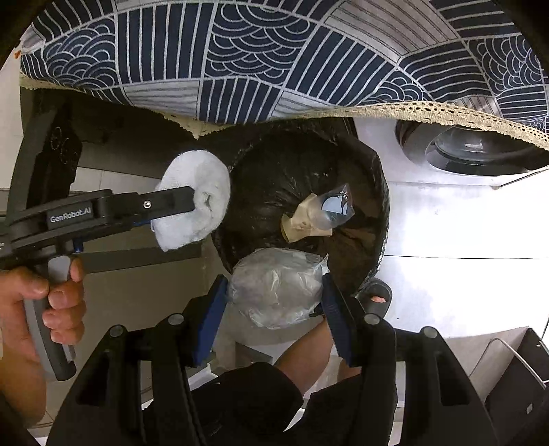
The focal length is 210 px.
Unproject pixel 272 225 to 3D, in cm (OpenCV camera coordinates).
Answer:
(0.1, -0.5, 36.2)

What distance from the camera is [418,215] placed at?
24.01 inches

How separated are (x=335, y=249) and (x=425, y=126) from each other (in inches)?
9.18

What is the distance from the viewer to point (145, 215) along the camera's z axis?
0.115m

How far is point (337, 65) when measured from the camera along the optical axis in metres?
0.130

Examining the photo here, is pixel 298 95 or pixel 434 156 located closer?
pixel 298 95

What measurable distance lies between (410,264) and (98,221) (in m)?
0.809

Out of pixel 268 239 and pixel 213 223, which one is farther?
pixel 268 239

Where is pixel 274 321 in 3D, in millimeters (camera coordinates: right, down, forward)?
(1, 50, 105)

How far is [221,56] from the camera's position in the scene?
120 millimetres

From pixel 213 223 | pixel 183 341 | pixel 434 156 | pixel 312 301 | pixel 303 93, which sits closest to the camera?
pixel 183 341

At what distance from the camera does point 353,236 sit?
0.994 ft

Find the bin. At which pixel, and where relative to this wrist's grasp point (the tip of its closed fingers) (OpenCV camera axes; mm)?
[374, 206], offset (127, -64, 114)

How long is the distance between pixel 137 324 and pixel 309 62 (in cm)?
98.0

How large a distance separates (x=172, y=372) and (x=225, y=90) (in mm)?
201

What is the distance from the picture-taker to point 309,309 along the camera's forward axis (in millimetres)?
102

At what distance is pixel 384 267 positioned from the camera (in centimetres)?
67.4

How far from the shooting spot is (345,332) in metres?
0.071
